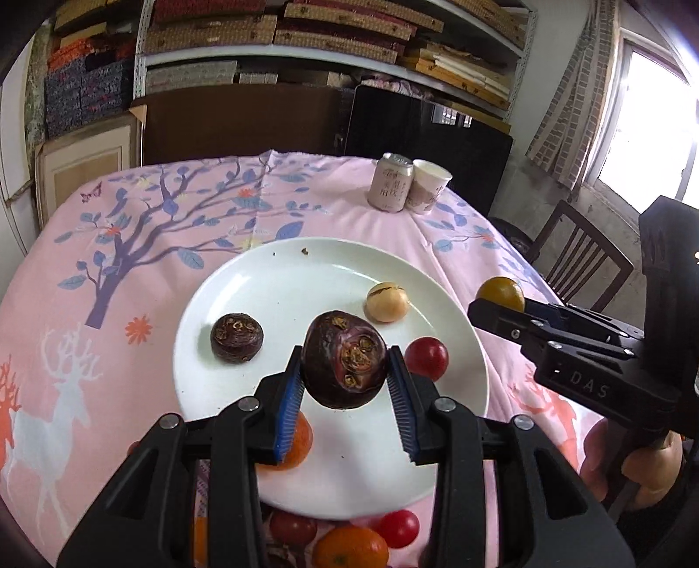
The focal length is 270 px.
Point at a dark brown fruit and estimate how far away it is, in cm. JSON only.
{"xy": [236, 334], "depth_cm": 18.8}
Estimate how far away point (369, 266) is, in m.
0.29
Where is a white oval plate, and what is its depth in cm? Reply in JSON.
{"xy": [358, 470], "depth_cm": 15.7}
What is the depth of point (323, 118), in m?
0.98
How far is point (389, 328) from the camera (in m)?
0.26
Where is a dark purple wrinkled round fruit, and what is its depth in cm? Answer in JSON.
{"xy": [343, 355], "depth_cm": 10.5}
